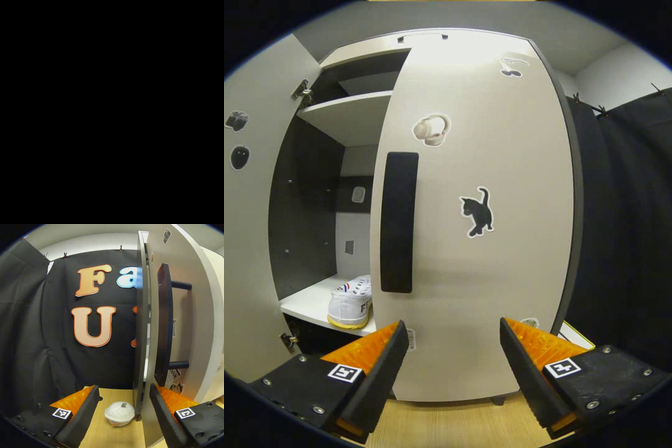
The camera is separated from the spot at pixel (117, 325) by 27.1 inches.
Looking through the camera, the spot at pixel (88, 278) is about 27.8 inches away.
From the camera's viewpoint, the farther of the white lidded bowl at (119, 413) and the spot at pixel (57, 289) is the spot at pixel (57, 289).
The spot at pixel (77, 308) lies at a distance from the white lidded bowl at (119, 413) of about 28.6 inches.
